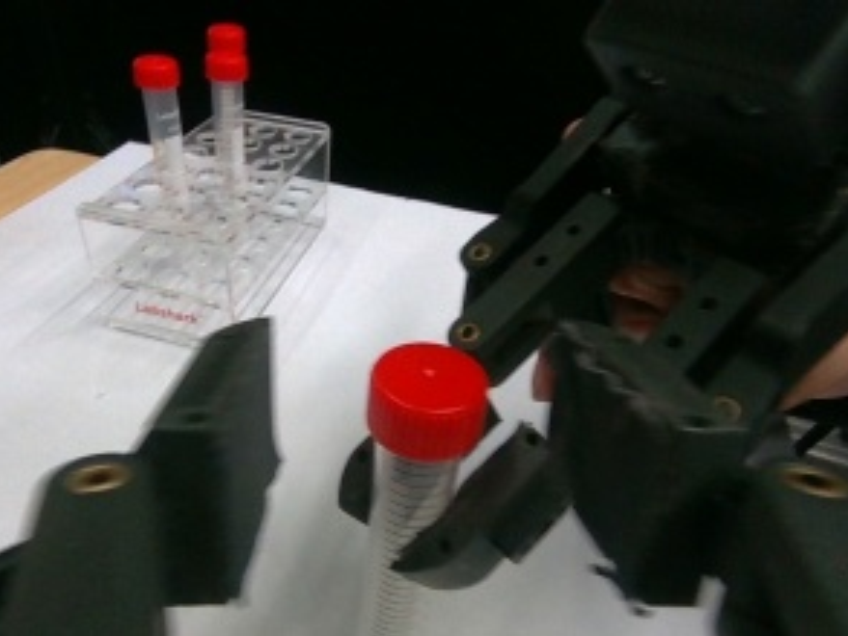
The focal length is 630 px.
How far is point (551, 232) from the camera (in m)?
0.151
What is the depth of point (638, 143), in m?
0.146
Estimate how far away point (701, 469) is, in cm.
6.9
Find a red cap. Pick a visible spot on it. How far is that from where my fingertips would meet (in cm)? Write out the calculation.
Where the fingertips would meet: pixel (409, 389), depth ≈ 11.4 cm
Red cap: pixel (429, 383), depth ≈ 11.0 cm
Ahead = object depth - fingertip depth = 11.0 - 11.4 = -0.4 cm
Right of the fingertips ≈ 0.3 cm
Down from the fingertips ≈ -0.1 cm
Distance = √(ahead² + right² + down²) = √((-0.4)² + 0.3² + (-0.1)²) = 0.5 cm
